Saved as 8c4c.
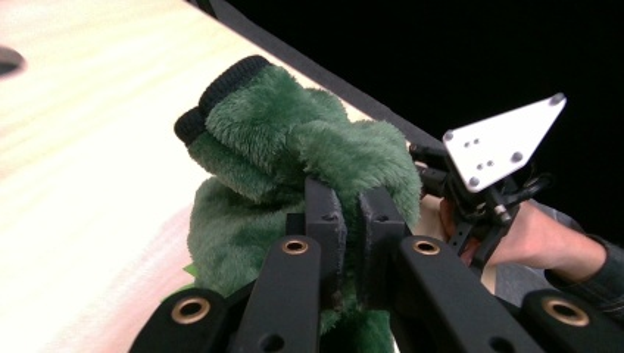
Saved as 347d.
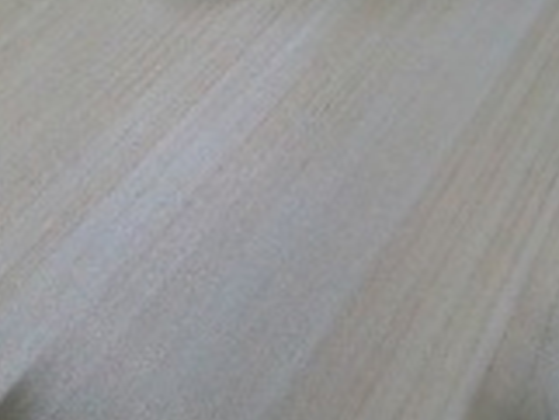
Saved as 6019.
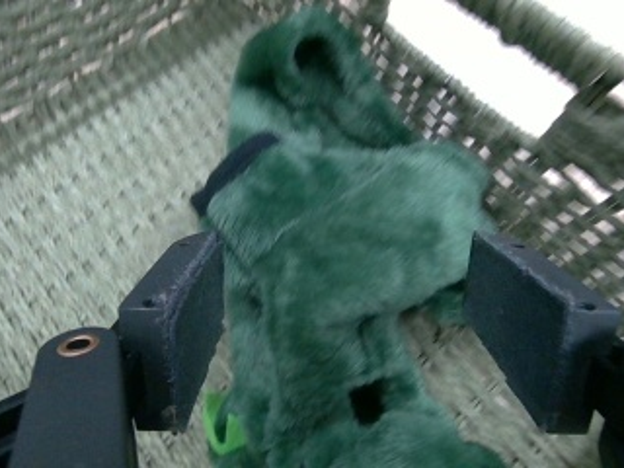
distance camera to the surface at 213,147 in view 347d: 12.9 centimeters.
